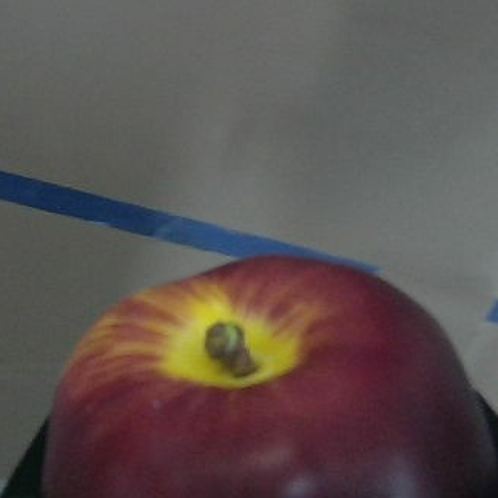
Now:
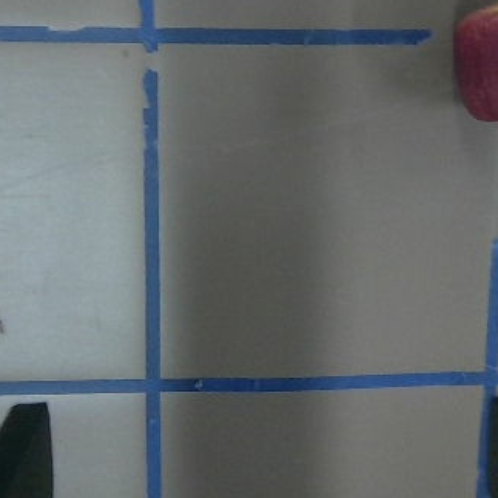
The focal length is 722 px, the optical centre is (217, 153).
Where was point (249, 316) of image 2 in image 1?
out of view
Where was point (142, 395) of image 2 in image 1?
out of view
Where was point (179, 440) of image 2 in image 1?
out of view
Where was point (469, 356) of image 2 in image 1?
out of view
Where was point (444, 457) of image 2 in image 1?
out of view
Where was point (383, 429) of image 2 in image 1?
out of view
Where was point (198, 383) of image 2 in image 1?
out of view
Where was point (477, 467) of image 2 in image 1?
out of view
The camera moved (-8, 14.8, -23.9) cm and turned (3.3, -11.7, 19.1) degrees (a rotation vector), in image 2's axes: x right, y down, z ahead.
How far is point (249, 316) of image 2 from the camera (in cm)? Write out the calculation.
Same point in image 1: out of view, so can't triangulate
Depth by eye ≈ 50.4 cm
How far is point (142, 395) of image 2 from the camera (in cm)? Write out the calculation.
Same point in image 1: out of view, so can't triangulate
Depth by eye ≈ 51.0 cm
